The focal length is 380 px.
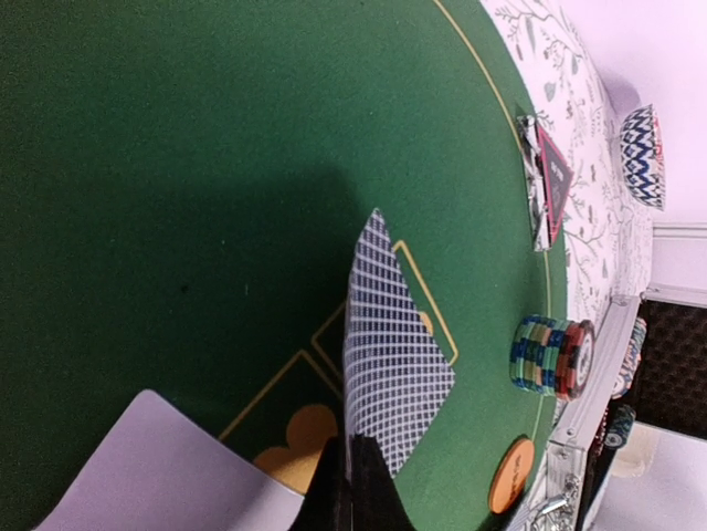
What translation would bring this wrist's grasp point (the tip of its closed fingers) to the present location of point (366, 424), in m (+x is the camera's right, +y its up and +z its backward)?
(0.004, 0.007, -0.004)

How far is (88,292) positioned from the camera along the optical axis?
61 millimetres

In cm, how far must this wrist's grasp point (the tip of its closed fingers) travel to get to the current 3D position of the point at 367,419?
1.0

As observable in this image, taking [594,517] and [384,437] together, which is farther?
[594,517]

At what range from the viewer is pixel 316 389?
97 millimetres

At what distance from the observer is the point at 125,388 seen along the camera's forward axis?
0.07m

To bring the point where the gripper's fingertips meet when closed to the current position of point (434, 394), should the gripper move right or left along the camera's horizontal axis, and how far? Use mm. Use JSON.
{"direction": "right", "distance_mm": 29}

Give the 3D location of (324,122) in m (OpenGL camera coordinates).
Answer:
(-0.007, 0.037, -0.095)

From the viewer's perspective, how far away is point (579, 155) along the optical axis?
0.24 meters

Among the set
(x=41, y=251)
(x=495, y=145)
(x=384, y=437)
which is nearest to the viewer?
(x=41, y=251)

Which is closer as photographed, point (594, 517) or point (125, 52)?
point (125, 52)

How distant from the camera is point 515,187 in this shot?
16.5cm

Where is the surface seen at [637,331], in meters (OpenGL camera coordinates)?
(0.287, -0.070, -0.296)

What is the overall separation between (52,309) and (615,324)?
0.40 m

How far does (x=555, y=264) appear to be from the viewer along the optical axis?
203mm

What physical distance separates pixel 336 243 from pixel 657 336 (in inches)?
16.91

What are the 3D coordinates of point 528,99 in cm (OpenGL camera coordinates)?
(9.8, 8.9, -17.8)

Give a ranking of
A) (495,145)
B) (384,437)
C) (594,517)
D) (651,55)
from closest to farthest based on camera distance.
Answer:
1. (384,437)
2. (495,145)
3. (651,55)
4. (594,517)

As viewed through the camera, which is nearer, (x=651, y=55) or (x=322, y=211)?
(x=322, y=211)

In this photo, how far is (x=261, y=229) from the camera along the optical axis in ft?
0.28

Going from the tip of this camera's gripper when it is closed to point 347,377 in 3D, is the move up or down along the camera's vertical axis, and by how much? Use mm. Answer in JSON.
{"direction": "up", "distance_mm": 23}

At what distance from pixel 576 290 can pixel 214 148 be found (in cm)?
26.1

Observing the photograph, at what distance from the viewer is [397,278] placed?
107mm

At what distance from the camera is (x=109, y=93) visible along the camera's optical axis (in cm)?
6.1

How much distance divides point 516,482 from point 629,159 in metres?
0.32

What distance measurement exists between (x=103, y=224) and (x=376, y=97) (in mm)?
83

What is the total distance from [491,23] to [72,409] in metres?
0.22
